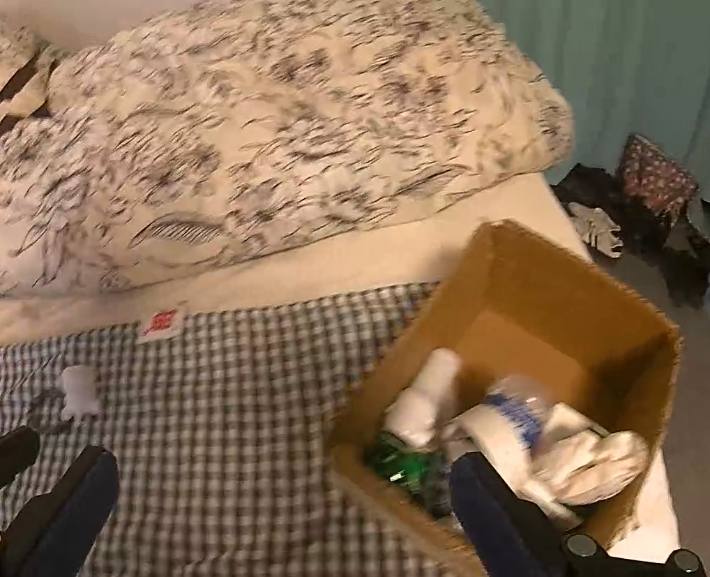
nearer the camera, pixel (231, 181) or pixel (425, 357)	pixel (425, 357)
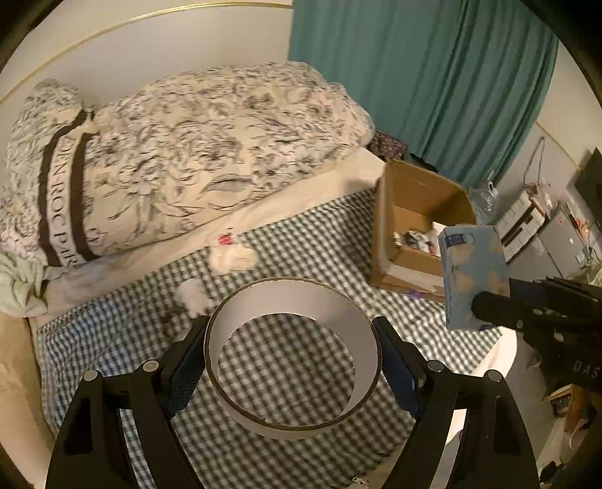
nearer the camera, pixel (258, 229) or pixel (180, 319)	pixel (180, 319)
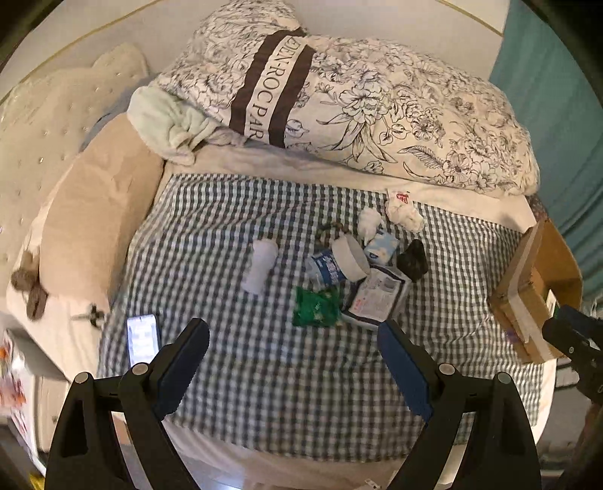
nearer the camera, pixel (224, 390) or pixel (367, 94)	pixel (224, 390)
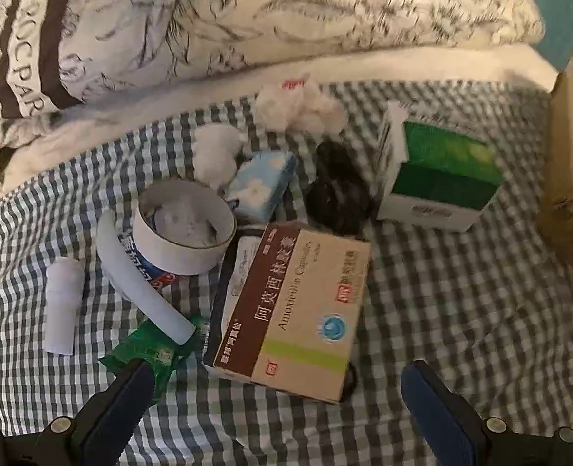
nearer the camera, pixel (366, 241) or pixel (326, 406)	pixel (326, 406)
